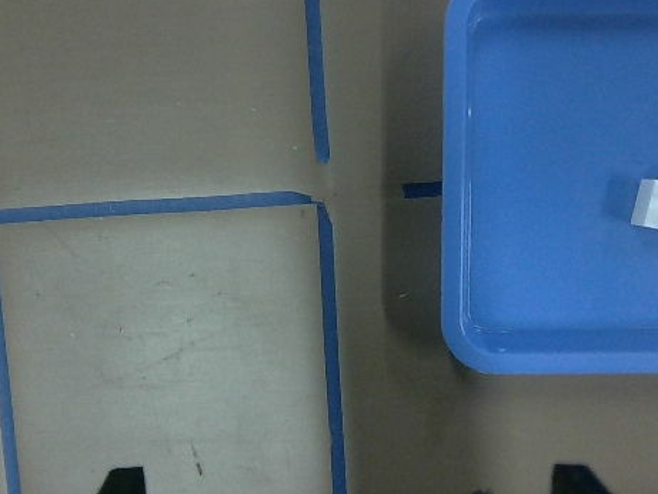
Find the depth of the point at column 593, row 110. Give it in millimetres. About 459 mm.
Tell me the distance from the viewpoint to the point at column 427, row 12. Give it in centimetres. It's roughly 45.1 cm from the lens.
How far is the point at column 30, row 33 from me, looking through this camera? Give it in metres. The depth is 0.447 m.
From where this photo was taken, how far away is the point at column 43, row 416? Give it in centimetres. Looks like 48.0 cm.
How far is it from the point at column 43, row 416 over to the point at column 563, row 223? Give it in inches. They're about 15.7 in apart.
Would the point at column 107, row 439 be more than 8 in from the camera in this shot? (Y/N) Y
